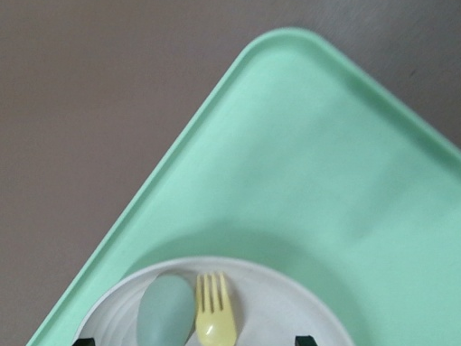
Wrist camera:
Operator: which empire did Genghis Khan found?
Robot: the Mongol Empire
Operator: my fingertips and the point @ (161,326): how far apart?
Robot: 2.4 inches
Operator: How much should the hand move in the plane at right angles to the fingers to point right at the fork @ (219,345)?
Robot: Right: 0.4 inches / down: 1.4 inches
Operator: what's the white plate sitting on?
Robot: The white plate is on a light green tray.
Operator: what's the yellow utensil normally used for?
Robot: picking up food to eat
Operator: Would the gripper still be short of the fork @ (219,345) after advancing 1 inch in the direction it points? (Y/N)
Robot: Y
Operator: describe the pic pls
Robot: A light green tray on a dark brownish surface holds a white plate, partly cut off, with a yellow fork and a smooth grey-green rounded object on it.
